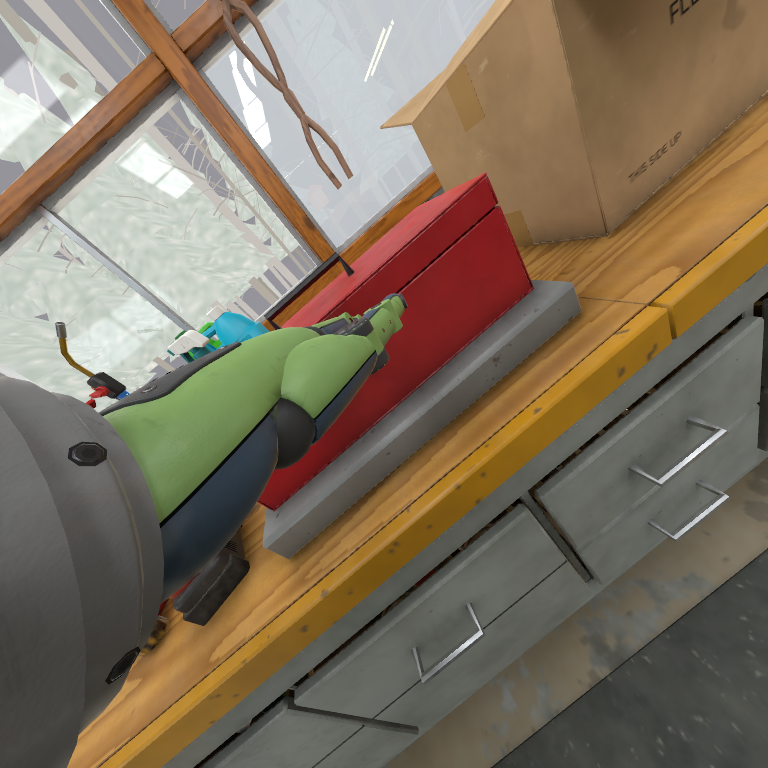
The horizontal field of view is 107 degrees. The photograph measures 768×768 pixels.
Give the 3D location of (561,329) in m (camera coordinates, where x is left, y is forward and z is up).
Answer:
(-0.198, 0.311, 0.061)

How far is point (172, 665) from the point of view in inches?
12.71

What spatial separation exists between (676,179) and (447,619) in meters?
0.674

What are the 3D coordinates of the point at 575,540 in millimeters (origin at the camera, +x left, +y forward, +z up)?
(-283, 411, -231)

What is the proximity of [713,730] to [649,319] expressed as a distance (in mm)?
802

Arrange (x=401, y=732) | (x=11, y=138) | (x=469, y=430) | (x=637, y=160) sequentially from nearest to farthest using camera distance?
(x=469, y=430), (x=637, y=160), (x=401, y=732), (x=11, y=138)

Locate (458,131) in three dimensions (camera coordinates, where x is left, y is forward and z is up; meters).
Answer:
(-0.119, 0.446, 0.404)

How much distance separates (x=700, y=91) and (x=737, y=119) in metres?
0.091

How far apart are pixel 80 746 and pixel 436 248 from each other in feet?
2.253

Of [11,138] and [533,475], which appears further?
[11,138]

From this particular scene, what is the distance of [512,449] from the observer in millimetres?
261

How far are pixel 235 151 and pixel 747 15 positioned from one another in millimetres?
1075

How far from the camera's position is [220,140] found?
88.4 centimetres

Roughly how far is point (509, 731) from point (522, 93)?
119.6 cm

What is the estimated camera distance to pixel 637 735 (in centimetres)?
53.9

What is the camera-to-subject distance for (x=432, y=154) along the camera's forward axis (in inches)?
20.78

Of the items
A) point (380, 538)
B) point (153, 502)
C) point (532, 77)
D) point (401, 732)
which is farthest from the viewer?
point (401, 732)

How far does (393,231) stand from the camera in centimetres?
37.2

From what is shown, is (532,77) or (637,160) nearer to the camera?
(532,77)

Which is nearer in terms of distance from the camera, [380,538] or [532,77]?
[380,538]

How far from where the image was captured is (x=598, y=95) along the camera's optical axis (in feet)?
1.005

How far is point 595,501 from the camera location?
1.267 feet

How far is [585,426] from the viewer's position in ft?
1.140
